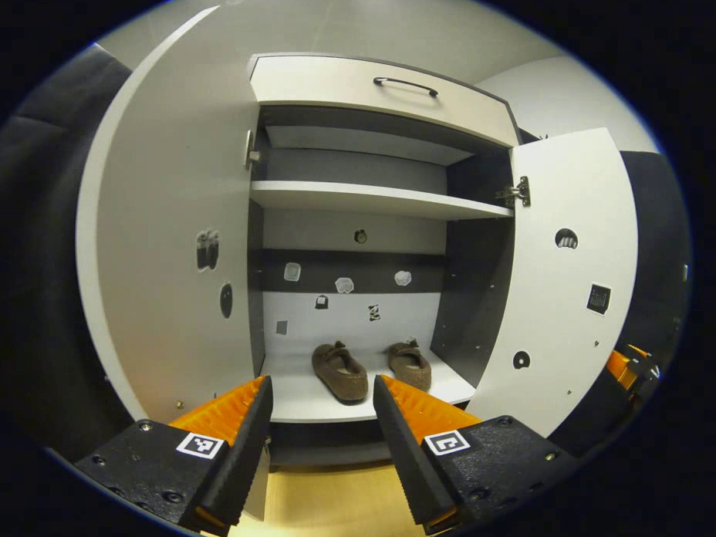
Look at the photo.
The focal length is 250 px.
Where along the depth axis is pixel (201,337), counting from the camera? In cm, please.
Approx. 16.1 centimetres
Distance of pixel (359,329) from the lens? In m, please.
Approx. 0.646 metres
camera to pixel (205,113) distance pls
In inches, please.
Approx. 4.9 inches
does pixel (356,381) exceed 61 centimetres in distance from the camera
No
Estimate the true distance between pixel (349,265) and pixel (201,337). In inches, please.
Approx. 18.1 inches
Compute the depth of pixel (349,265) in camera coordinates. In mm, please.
Approx. 604 millimetres
